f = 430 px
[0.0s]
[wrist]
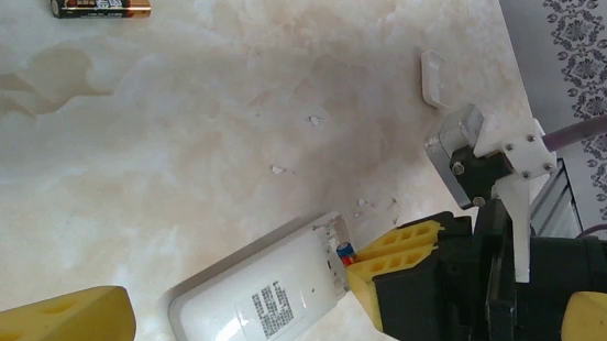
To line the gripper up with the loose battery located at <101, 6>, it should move 11.7 centimetres left and 4.6 centimetres up.
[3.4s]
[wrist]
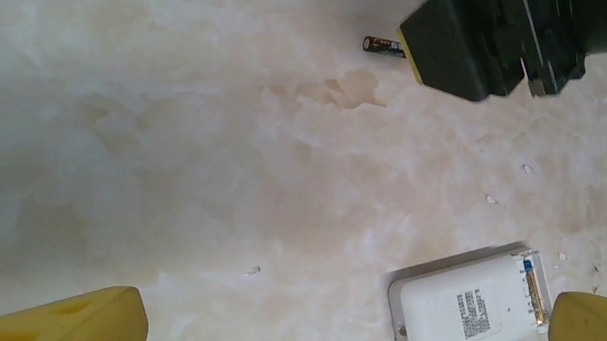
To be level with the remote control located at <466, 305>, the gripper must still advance 12.3 centimetres.
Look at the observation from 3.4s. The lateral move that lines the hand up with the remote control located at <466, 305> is 7.1 centimetres right.
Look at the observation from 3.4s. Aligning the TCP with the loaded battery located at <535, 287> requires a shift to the right.
